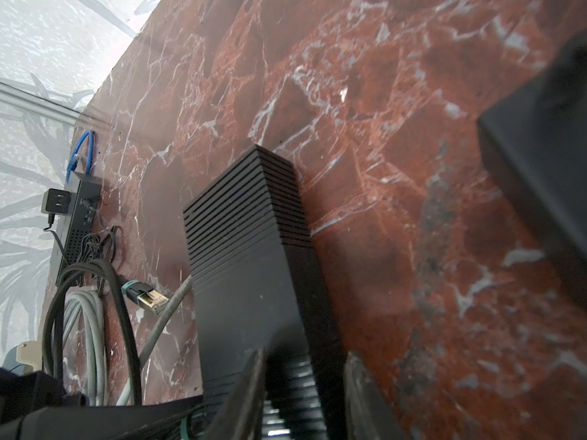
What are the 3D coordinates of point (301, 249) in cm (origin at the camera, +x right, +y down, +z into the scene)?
(0.4, 1.3, 11.0)

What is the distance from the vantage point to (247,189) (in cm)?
11.9

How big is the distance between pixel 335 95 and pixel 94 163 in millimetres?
496

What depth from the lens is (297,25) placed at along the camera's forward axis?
15.4 centimetres

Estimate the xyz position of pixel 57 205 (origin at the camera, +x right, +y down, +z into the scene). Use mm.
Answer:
(-371, -21, 403)

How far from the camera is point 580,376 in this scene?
0.063m

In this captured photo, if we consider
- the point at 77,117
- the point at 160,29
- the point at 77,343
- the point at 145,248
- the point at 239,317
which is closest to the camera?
the point at 239,317

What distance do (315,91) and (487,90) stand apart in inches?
3.16

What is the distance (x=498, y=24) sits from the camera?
0.086 meters

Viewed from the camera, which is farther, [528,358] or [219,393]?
[219,393]

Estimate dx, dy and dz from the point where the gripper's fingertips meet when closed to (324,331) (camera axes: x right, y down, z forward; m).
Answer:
(0.010, -0.009, 0.004)

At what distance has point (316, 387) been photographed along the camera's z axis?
8.5 centimetres

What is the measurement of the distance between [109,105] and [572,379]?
59.2 cm

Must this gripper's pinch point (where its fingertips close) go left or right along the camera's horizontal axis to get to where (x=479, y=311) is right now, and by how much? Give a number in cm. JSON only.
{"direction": "right", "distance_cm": 5.9}

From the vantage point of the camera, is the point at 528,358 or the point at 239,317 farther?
the point at 239,317

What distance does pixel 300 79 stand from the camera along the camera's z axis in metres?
0.147

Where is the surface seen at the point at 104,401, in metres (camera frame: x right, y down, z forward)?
(-0.199, 0.181, 0.268)

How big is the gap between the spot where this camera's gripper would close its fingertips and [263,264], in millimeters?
39

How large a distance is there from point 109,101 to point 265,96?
0.424 metres

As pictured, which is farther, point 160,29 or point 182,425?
point 160,29

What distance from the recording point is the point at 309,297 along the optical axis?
3.96 inches

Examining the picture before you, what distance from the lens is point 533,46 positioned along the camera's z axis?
0.259ft

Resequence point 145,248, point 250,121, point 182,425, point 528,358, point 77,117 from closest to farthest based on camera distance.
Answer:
point 528,358, point 182,425, point 250,121, point 145,248, point 77,117

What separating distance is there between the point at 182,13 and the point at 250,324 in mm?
326

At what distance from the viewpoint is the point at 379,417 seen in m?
0.062

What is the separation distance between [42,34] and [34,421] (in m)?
0.624

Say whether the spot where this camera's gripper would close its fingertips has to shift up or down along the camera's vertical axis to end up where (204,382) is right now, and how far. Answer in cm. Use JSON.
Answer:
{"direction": "down", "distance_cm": 2.2}
